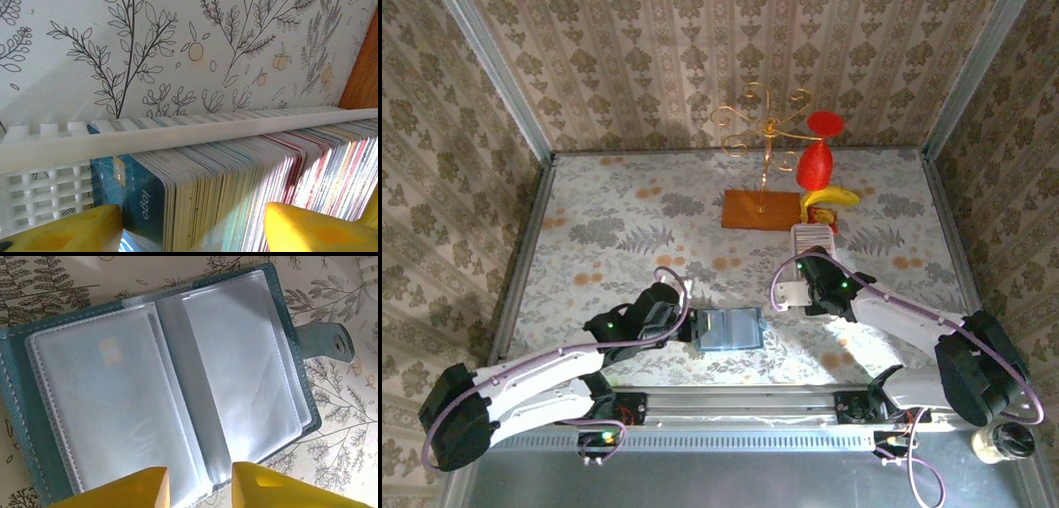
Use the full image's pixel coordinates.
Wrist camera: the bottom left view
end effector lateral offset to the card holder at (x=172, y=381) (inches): 0.5 to the left
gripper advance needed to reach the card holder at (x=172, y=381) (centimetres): 8.1
